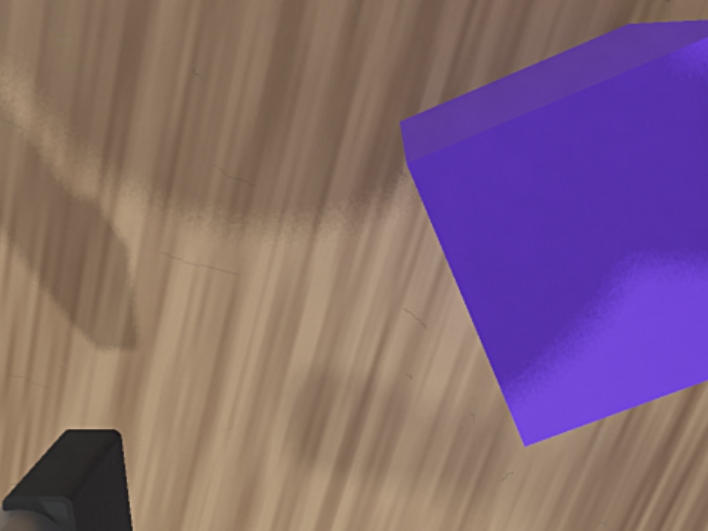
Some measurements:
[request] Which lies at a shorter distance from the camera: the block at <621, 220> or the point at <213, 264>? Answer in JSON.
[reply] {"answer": "block at <621, 220>"}
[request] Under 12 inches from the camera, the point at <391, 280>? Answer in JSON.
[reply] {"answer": true}
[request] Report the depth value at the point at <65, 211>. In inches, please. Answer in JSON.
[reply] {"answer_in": 5.1}
